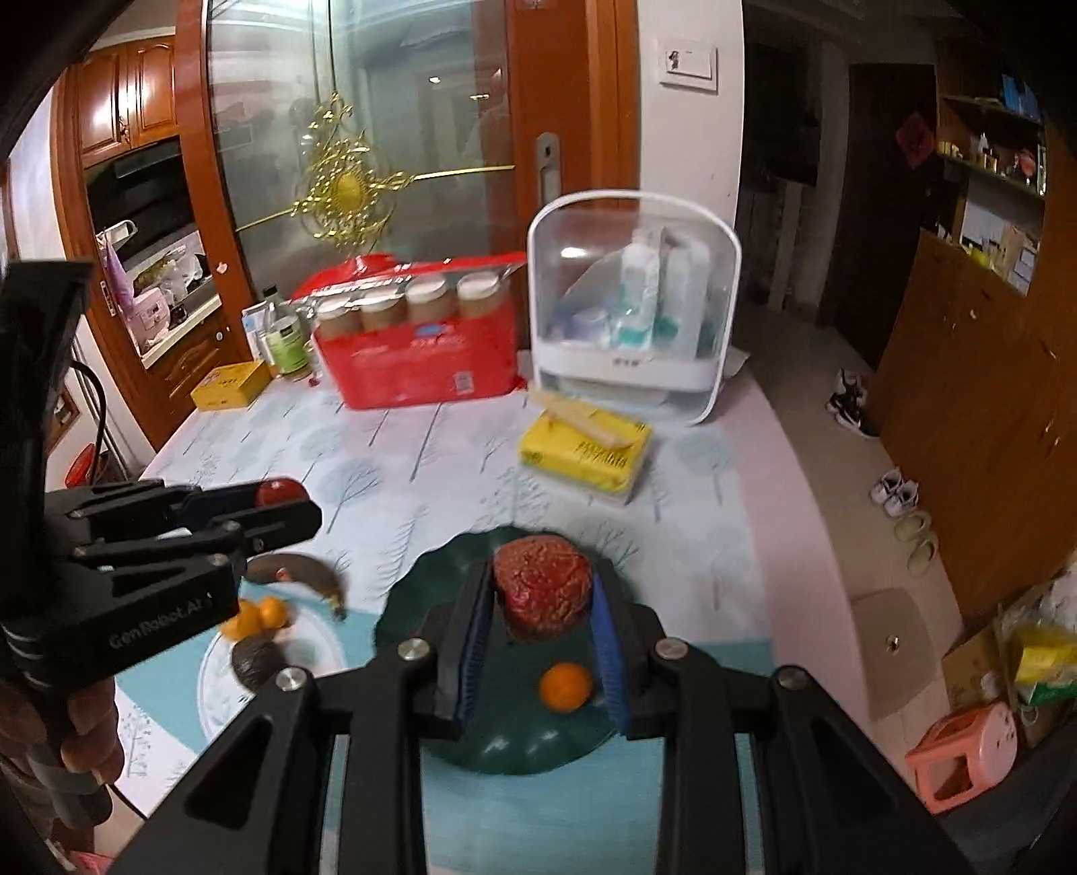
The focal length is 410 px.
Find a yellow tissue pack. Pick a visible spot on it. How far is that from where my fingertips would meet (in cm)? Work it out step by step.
Where the fingertips would meet: at (543, 576), depth ≈ 12.9 cm
Yellow tissue pack: at (559, 451), depth ≈ 44.8 cm
Ahead = object depth - fingertip depth = 44.8 - 12.9 = 31.9 cm
Right of the fingertips ≈ 1.9 cm
Down from the fingertips ≈ -5.0 cm
Distance = sqrt(ahead^2 + right^2 + down^2) = sqrt(31.9^2 + 1.9^2 + (-5.0)^2) = 32.3 cm
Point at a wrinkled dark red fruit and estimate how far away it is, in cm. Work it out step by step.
Position in the image: (544, 578)
Edges: (533, 535), (559, 634)
Size in the image = sqrt((559 - 533)^2 + (634 - 535)^2) = 102 px
Physical size ≈ 2.9 cm
Depth = focal length * physical size / size in the image = 410 * 2.9 / 102 = 11.7 cm
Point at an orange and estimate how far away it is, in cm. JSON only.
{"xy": [566, 684], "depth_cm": 27.8}
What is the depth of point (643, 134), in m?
0.43
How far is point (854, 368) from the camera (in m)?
2.01
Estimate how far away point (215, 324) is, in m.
1.29
